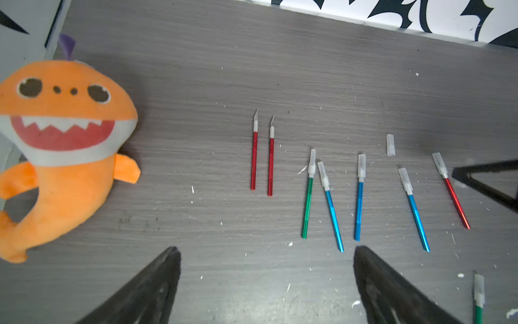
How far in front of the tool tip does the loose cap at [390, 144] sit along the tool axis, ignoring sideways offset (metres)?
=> 0.264
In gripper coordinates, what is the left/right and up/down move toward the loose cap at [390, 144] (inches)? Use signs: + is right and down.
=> [+9.8, +2.1]
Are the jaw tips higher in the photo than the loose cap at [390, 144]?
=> no
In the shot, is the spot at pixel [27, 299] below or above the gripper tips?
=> below
